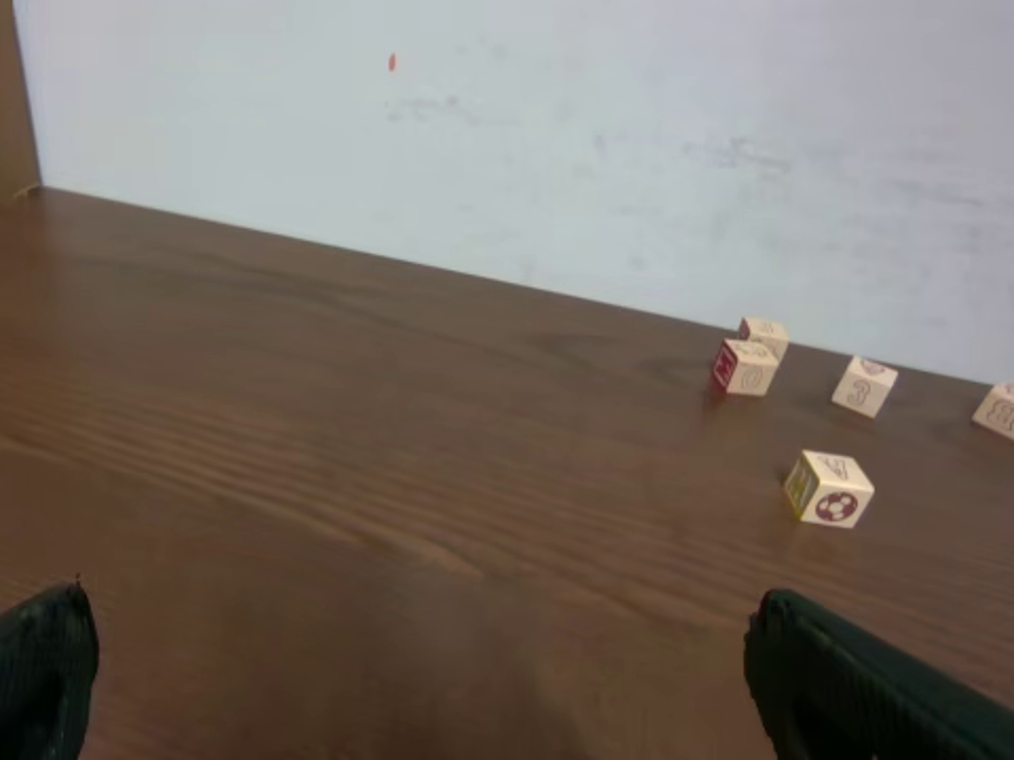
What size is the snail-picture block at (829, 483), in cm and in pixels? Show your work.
Physical size ≈ 4.1 cm
Opposite edges: (823, 524), (835, 453)
Size in pixels = √((835 − 823)² + (524 − 453)²) = 72 px
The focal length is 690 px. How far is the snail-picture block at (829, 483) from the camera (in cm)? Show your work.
Depth = focal length × physical size / size in pixels = 690 × 4.1 / 72 = 39.3 cm
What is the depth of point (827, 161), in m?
0.513
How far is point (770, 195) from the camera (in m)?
0.534
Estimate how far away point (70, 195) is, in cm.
68.8
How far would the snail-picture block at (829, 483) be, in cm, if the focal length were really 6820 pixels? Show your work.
Depth = focal length × physical size / size in pixels = 6820 × 4.1 / 72 = 388.4 cm
